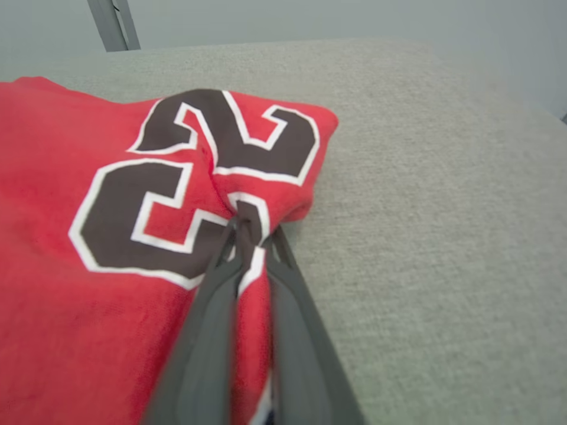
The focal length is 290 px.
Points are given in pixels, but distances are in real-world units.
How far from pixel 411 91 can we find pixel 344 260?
6.03 inches

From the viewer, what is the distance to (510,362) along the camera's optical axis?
100mm

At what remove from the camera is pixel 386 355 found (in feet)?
0.318

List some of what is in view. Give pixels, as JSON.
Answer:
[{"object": "number", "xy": [114, 216]}]

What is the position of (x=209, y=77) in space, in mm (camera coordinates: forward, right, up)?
(201, -53, 97)

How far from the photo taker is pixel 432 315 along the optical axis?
0.350ft

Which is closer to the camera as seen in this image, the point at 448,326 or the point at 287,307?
the point at 287,307

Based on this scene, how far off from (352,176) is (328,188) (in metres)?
0.015

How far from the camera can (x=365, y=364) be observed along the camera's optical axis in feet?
0.311

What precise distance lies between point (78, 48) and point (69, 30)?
0.099 ft

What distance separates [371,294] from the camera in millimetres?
109

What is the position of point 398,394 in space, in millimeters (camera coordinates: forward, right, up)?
(90, 35, -56)

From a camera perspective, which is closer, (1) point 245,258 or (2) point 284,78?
(1) point 245,258

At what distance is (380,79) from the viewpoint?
216 mm

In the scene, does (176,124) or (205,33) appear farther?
(205,33)

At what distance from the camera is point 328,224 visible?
0.127m

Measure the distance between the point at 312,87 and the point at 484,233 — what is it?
13.7 cm

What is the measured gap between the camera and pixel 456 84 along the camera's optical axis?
22.5 cm
